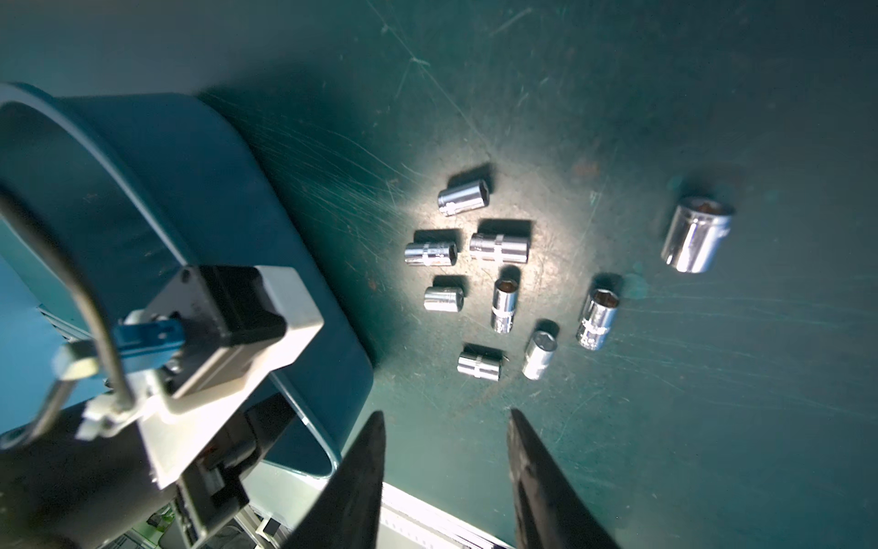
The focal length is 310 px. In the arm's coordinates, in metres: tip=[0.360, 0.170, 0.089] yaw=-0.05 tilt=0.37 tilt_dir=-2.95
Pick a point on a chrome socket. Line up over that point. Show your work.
Chrome socket: at (699, 229)
Spot straight below the gripper: (490, 300)
Error right in the image ≈ 0.067 m
Error up in the image ≈ 0.049 m
Image right, in the arm's axes = (cos(yaw), sin(yaw)) = (cos(-0.05), sin(-0.05)) = (0.999, -0.050)
Image up, in the arm's axes = (-sin(yaw), cos(yaw)) = (0.050, 0.999)
Move = error right * image right + error up * image up = 0.067 * (0.999, -0.050) + 0.049 * (0.050, 0.999) = (0.069, 0.046) m
New position = tip + move = (0.360, 0.170) + (0.069, 0.046) = (0.429, 0.216) m
Length of the move = sqrt(0.069^2 + 0.046^2) = 0.083 m
Lined up before moving (within 0.02 m)? 0.083 >= 0.02, so no
